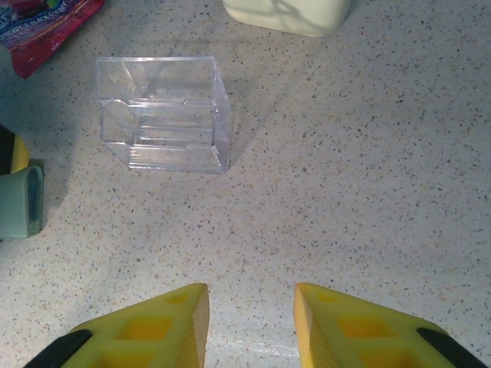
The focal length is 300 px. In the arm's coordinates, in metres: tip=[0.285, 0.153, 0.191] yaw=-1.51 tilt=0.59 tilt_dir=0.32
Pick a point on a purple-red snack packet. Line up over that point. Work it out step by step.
Purple-red snack packet: pixel (46, 27)
Where the gripper would land: (283, 246)
Error right in the image ≈ -0.220 m
Error up in the image ≈ 0.210 m
Image right, in the arm's axes = (cos(yaw), sin(yaw)) = (cos(-1.51), sin(-1.51)) = (0.061, -0.998)
Image up, in the arm's axes = (-sin(yaw), cos(yaw)) = (0.998, 0.061)
Move = error right × image right + error up × image up = -0.220 × (0.061, -0.998) + 0.210 × (0.998, 0.061) = (0.196, 0.232) m
Goal = tip + move = (0.285, 0.153) + (0.196, 0.232) = (0.481, 0.385) m
Distance to move = √(0.196² + 0.232²) = 0.304 m
Lined up to begin with (within 0.02 m)? 0.304 ≥ 0.02, so no
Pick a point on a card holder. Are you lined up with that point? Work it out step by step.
Card holder: pixel (19, 201)
Where the gripper would land: (283, 246)
Error right in the image ≈ -0.251 m
Error up in the image ≈ 0.043 m
Image right, in the arm's axes = (cos(yaw), sin(yaw)) = (cos(-1.51), sin(-1.51)) = (0.061, -0.998)
Image up, in the arm's axes = (-sin(yaw), cos(yaw)) = (0.998, 0.061)
Move = error right × image right + error up × image up = -0.251 × (0.061, -0.998) + 0.043 × (0.998, 0.061) = (0.028, 0.253) m
Goal = tip + move = (0.285, 0.153) + (0.028, 0.253) = (0.313, 0.406) m
Distance to move = √(0.028² + 0.253²) = 0.255 m
Lined up (within 0.02 m)? 0.255 ≥ 0.02, so no
